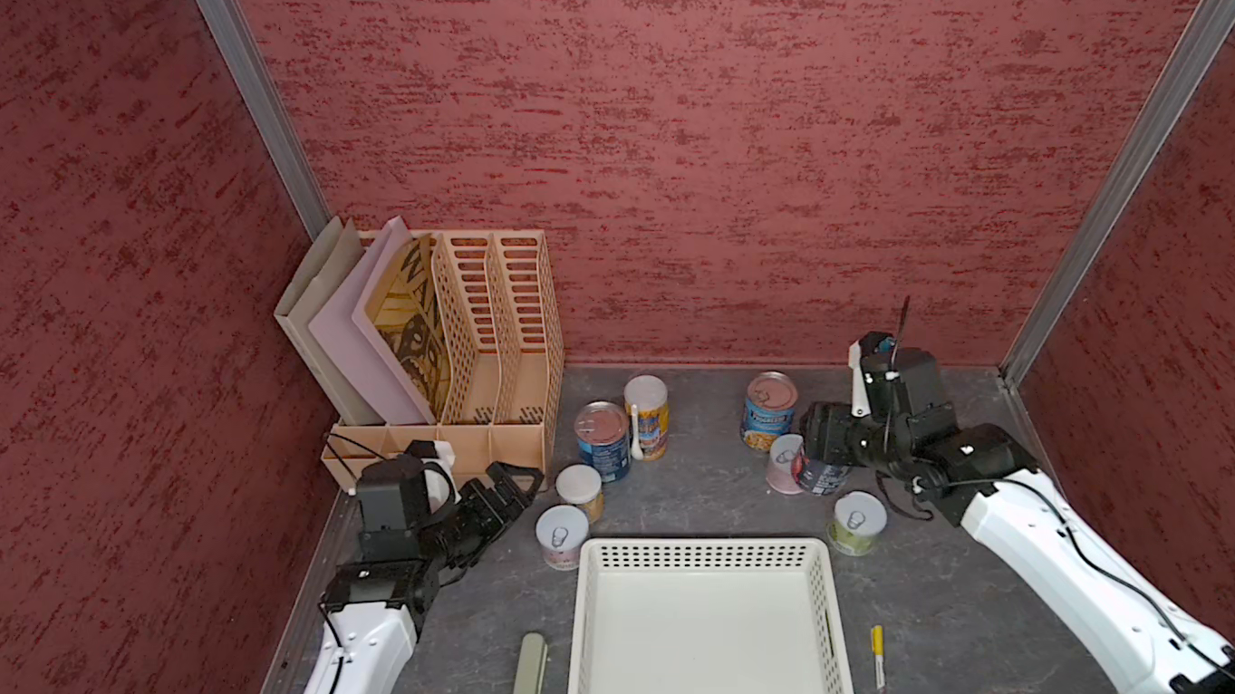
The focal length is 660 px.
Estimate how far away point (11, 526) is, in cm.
55.7
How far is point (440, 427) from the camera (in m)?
1.023
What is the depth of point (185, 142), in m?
0.754
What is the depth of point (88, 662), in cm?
63.1
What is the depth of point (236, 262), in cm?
84.4
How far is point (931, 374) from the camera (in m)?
0.588
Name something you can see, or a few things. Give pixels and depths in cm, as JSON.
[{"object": "beige oblong case", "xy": [534, 650], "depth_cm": 85.7}, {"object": "yellow capped pen", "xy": [879, 632], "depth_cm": 89.9}, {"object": "pink folder", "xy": [348, 328], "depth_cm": 88.1}, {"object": "beige folder", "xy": [337, 251], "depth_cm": 95.7}, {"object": "yellow black patterned magazine", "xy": [410, 307], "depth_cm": 101.9}]
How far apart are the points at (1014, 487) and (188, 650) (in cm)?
89.3
